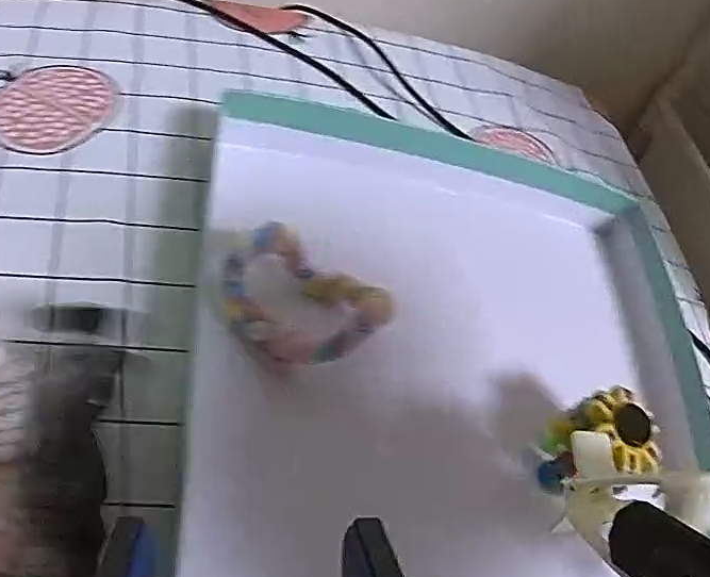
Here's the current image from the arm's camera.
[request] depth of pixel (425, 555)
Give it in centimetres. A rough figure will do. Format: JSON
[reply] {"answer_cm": 21}
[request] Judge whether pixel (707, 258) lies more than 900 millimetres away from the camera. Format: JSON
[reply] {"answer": false}
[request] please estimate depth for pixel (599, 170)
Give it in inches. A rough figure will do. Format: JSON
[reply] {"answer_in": 16}
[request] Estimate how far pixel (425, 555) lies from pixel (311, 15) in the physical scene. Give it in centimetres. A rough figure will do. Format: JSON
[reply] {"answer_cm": 34}
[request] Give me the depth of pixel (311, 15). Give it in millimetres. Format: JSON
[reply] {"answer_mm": 404}
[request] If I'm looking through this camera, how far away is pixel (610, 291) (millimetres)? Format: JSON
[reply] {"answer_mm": 333}
